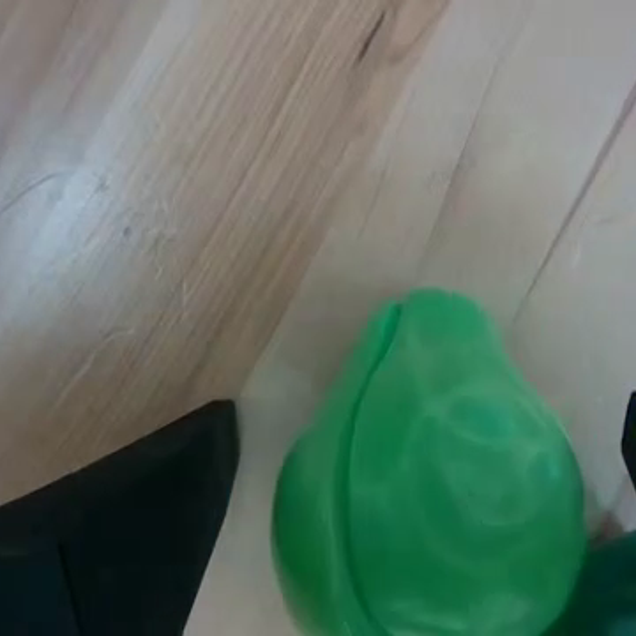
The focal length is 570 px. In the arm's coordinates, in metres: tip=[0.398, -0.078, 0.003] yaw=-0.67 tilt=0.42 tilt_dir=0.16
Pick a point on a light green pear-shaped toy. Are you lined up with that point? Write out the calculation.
Light green pear-shaped toy: pixel (424, 463)
Where the gripper would land: (425, 424)
Error right in the image ≈ -0.013 m
Error up in the image ≈ 0.002 m
Image right, in the arm's axes = (cos(yaw), sin(yaw)) = (cos(-0.67), sin(-0.67)) = (0.784, -0.621)
Image up, in the arm's axes = (-sin(yaw), cos(yaw)) = (0.621, 0.784)
Move = error right × image right + error up × image up = -0.013 × (0.784, -0.621) + 0.002 × (0.621, 0.784) = (-0.009, 0.010) m
Target = tip + move = (0.398, -0.078) + (-0.009, 0.010) = (0.389, -0.068) m
Length of the move = √((-0.009)² + 0.010²) = 0.013 m
Lined up (within 0.02 m)? 0.013 < 0.02, so yes
